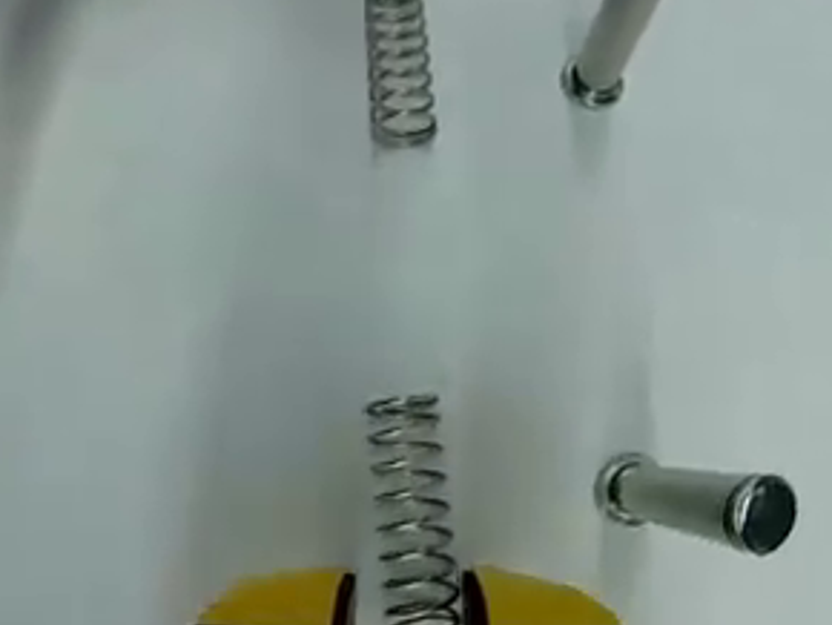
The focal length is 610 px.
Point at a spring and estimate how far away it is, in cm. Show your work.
Location: (405, 451)
Edges: (378, 522), (450, 514)
Size in pixels = √((450 − 378)² + (522 − 514)²) = 72 px
Real size ≈ 1.5 cm
Depth = focal length × real size / size in pixels = 610 × 1.5 / 72 = 12.7 cm
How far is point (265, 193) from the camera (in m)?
0.142
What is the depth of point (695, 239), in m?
0.136
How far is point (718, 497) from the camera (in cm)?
7.6
